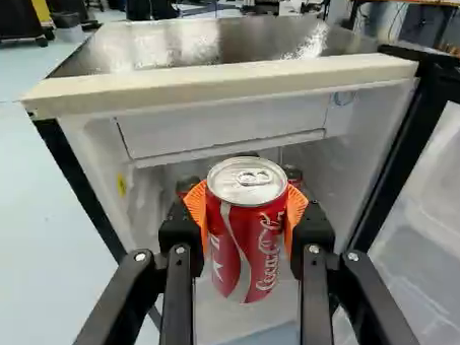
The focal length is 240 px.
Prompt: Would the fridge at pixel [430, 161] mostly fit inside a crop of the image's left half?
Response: no

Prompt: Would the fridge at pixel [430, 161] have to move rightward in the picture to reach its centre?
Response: no

